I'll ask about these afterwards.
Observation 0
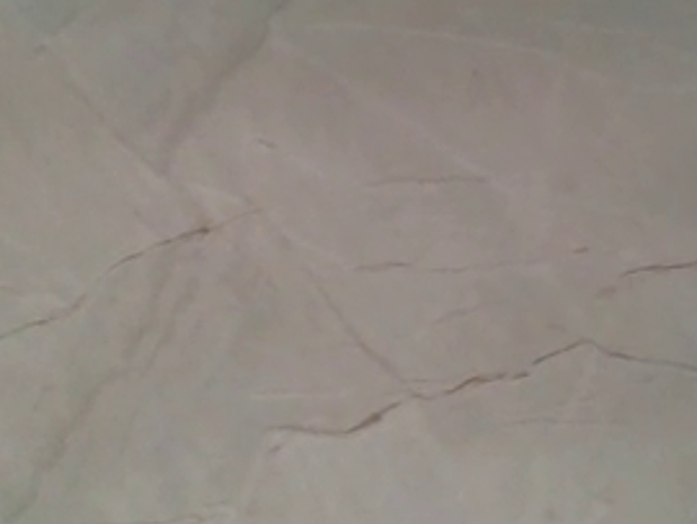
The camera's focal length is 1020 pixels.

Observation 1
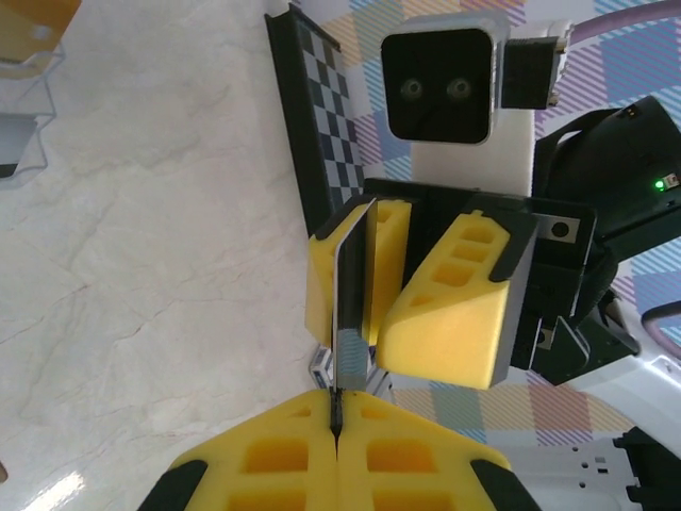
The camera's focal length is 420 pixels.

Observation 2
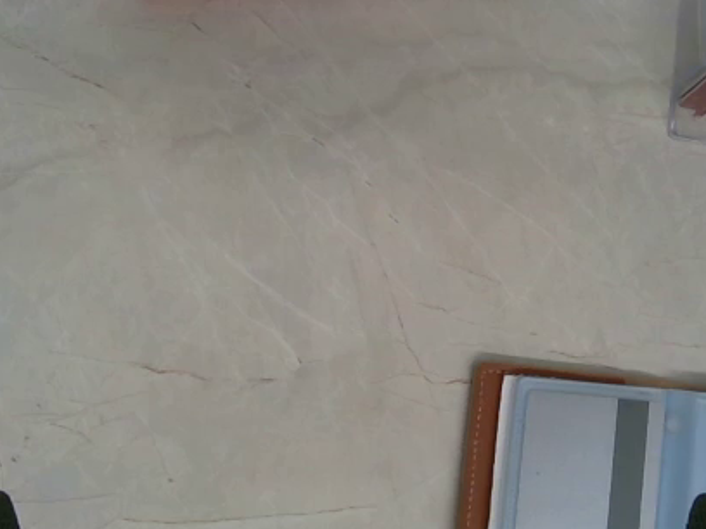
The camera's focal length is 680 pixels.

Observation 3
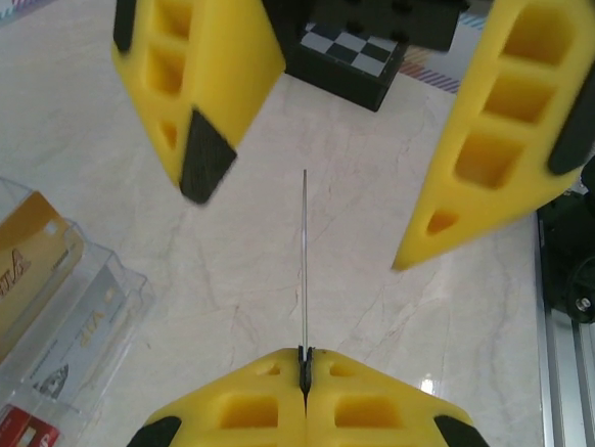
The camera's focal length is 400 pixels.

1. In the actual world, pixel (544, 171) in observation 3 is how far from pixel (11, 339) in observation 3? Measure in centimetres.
About 29.5 cm apart.
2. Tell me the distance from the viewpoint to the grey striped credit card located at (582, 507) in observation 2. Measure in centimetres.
Looks like 24.5 cm.
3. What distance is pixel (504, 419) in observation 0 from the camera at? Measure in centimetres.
I'd estimate 19.9 cm.
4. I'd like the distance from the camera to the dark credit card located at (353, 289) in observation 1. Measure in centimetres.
Somewhere near 10.7 cm.
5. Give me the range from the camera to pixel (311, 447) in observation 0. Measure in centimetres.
Roughly 21.4 cm.
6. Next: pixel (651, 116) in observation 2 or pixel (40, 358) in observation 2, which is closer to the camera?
Pixel (40, 358) in observation 2 is nearer the lens.
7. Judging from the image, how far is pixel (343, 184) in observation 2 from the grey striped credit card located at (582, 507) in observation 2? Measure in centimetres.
About 14.6 cm.
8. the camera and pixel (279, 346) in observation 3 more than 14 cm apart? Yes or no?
yes
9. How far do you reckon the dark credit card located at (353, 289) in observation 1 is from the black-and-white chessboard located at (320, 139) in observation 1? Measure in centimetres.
I get 52.5 cm.
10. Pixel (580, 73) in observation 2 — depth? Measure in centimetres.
It's roughly 26.5 cm from the lens.
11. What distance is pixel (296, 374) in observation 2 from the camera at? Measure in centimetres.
Estimated at 24.4 cm.
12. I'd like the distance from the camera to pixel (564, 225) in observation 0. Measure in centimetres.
It's 19.3 cm away.
